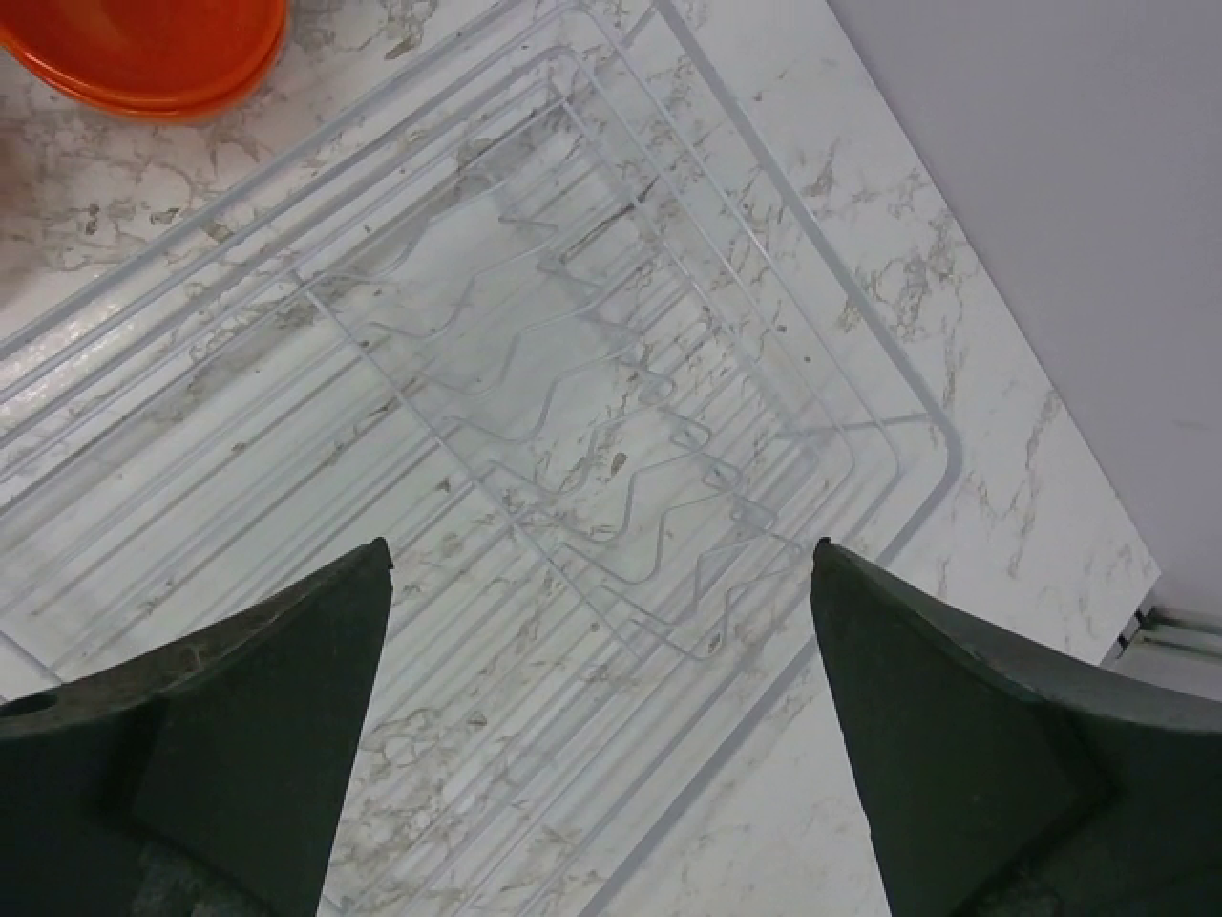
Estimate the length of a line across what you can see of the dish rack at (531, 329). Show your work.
Actual size ~ 42.2 cm
Opposite edges: (240, 186), (675, 816)
Apparent size = sqrt((675 - 240)**2 + (816 - 186)**2) = 766 px
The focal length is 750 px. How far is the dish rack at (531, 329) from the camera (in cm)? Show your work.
Distance = focal length * actual size / apparent size = 750 * 42.2 / 766 = 41.3 cm
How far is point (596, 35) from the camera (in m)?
0.433
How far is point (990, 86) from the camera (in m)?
0.460
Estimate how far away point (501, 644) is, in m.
0.410
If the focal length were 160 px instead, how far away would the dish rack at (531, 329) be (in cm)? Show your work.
Distance = focal length * actual size / apparent size = 160 * 42.2 / 766 = 8.8 cm
